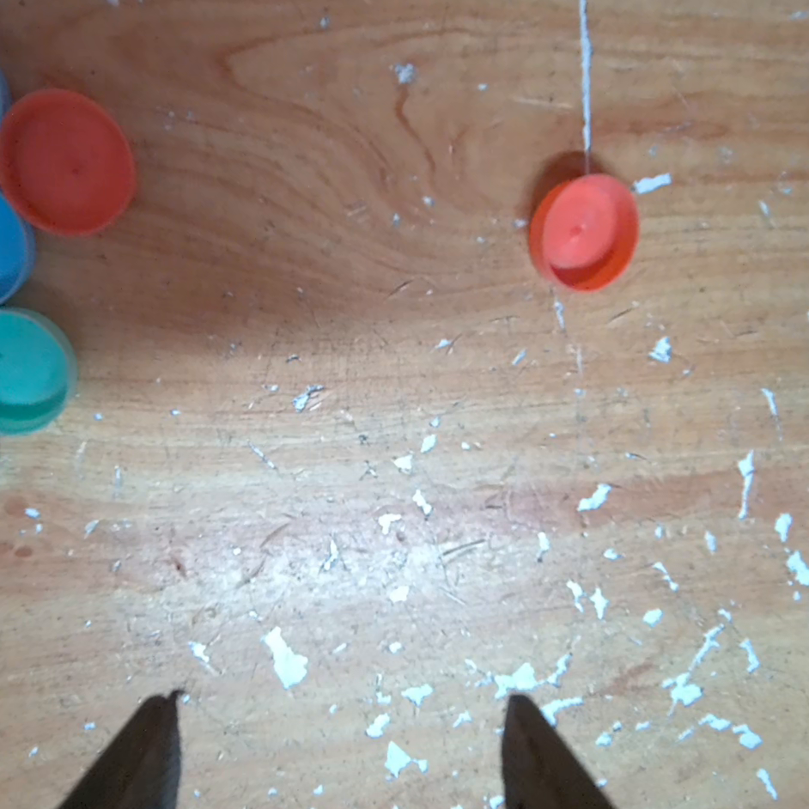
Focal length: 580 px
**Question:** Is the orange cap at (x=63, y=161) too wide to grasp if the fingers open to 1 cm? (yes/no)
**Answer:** yes

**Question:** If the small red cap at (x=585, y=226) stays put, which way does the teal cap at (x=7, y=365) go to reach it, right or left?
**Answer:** right

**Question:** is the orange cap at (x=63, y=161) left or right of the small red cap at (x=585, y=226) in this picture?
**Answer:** left

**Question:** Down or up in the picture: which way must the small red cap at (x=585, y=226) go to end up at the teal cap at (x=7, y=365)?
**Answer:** down

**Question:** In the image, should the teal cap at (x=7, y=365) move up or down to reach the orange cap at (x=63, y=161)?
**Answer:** up

